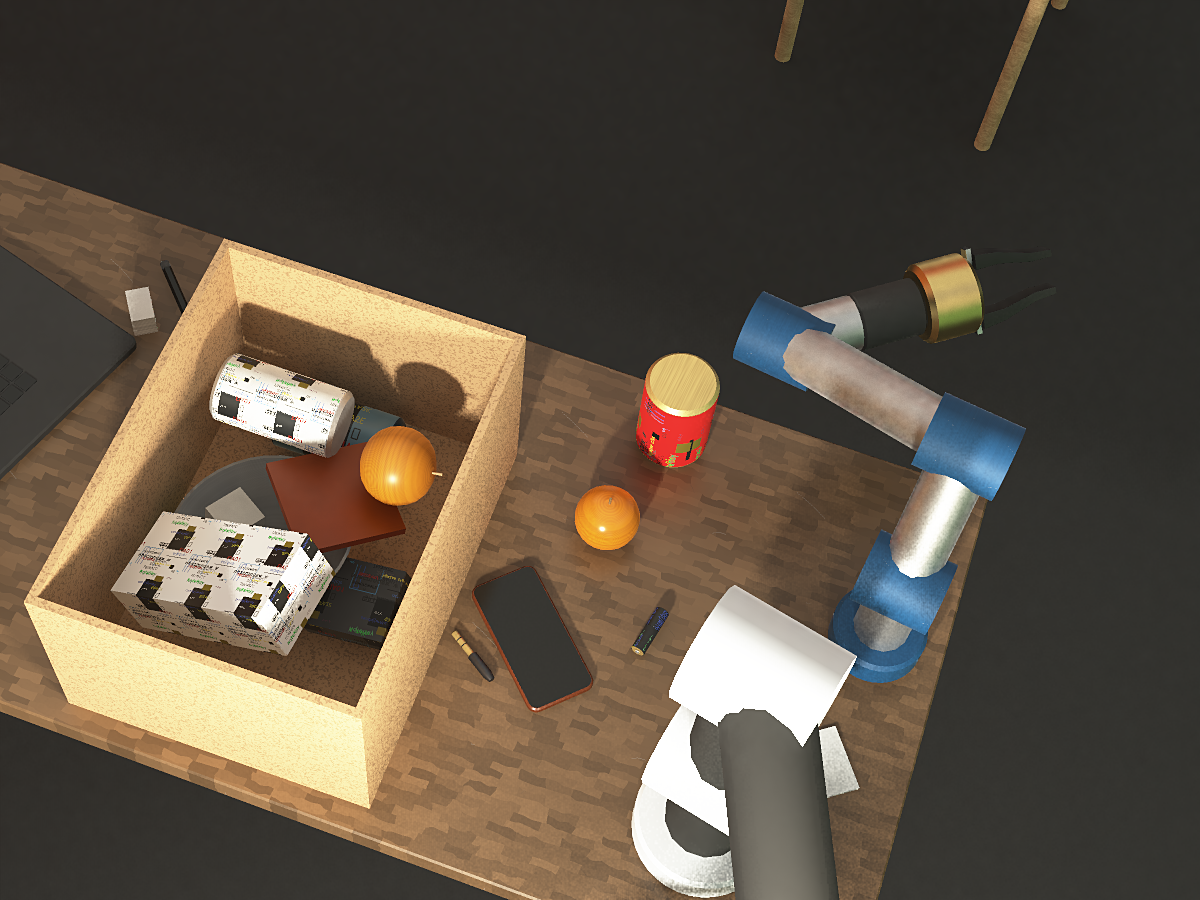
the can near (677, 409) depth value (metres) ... 1.8
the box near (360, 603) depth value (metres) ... 1.7
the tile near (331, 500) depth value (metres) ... 1.7
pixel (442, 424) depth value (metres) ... 1.9
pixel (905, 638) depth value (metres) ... 1.8
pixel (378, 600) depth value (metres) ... 1.7
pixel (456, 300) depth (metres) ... 2.9
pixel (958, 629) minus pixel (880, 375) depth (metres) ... 1.0
